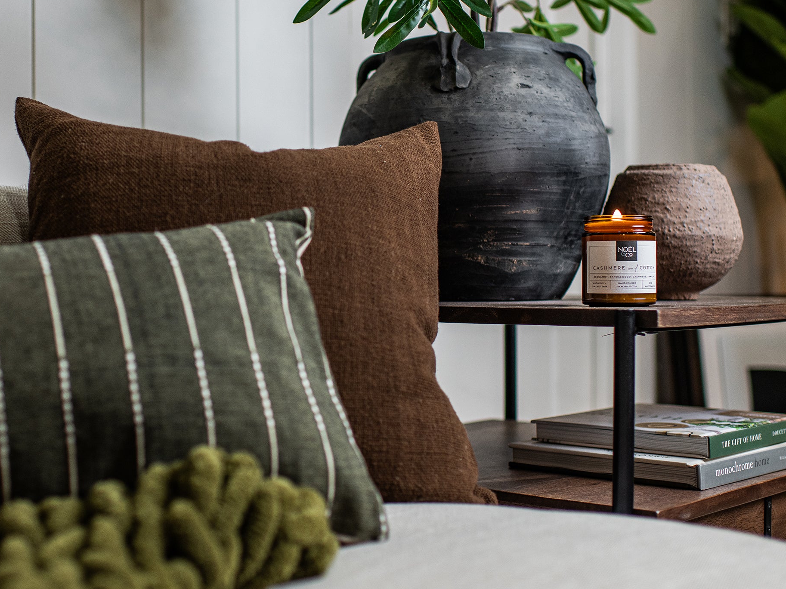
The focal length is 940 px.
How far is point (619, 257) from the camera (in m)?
1.073
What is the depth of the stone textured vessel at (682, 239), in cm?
128.2
